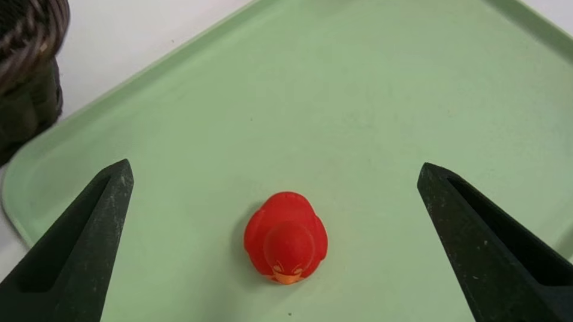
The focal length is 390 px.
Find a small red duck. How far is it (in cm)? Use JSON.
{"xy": [285, 233], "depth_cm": 19.7}
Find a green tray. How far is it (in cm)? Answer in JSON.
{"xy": [386, 70], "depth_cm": 28.3}
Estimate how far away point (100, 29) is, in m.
0.297
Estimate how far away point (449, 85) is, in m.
0.280
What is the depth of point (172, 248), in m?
0.231
